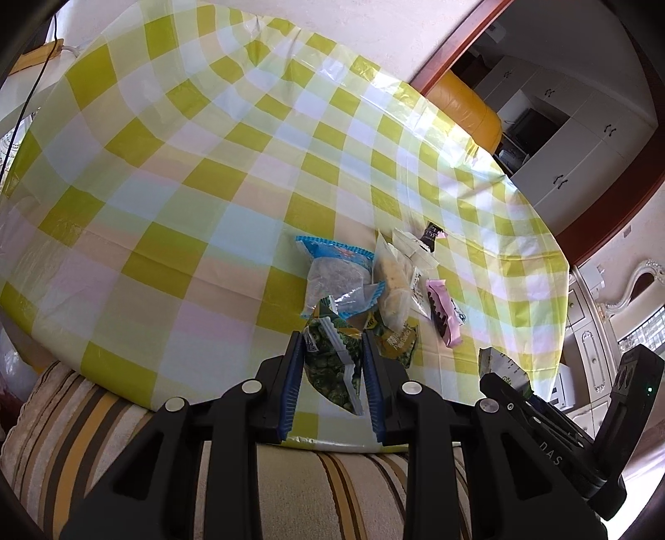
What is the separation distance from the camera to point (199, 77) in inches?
9.75

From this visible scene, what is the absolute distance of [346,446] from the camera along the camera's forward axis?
161 millimetres

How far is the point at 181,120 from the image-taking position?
23.8 centimetres

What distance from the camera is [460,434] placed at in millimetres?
62

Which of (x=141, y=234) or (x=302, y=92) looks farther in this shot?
(x=302, y=92)

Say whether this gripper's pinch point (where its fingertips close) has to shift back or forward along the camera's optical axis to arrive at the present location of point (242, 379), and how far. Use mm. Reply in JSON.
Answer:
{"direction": "forward", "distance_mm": 24}

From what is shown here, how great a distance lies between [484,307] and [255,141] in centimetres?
43.8

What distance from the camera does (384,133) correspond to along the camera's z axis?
0.47 meters

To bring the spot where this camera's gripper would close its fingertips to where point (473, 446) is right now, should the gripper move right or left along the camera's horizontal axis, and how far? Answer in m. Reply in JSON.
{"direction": "right", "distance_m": 0.043}

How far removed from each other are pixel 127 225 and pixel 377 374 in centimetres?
21.5

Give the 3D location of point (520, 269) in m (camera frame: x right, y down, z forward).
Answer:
(0.409, -0.015, 0.454)

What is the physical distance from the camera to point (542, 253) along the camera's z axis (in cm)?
43.9

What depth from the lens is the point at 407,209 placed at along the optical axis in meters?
0.41

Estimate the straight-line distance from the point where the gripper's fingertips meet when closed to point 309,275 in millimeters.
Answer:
70

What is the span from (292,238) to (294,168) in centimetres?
12.4

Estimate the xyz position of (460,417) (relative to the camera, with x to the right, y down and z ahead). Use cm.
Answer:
(4.1, 4.5, 6.5)

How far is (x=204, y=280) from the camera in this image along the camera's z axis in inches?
6.96

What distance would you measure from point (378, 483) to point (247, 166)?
1.079ft

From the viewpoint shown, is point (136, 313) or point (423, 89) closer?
point (136, 313)

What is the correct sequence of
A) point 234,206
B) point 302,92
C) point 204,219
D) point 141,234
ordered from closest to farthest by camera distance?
point 141,234
point 204,219
point 234,206
point 302,92

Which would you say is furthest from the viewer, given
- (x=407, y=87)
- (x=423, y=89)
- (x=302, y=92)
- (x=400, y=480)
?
(x=423, y=89)

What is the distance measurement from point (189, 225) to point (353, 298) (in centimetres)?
15.0

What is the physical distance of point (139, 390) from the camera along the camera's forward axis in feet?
0.37

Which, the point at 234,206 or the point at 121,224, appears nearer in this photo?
the point at 121,224

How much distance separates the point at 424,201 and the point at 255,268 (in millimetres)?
374

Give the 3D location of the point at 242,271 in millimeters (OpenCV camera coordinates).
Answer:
(-73, -4, 198)

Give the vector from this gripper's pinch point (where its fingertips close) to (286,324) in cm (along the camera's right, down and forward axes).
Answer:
(-3.6, 0.2, 6.3)
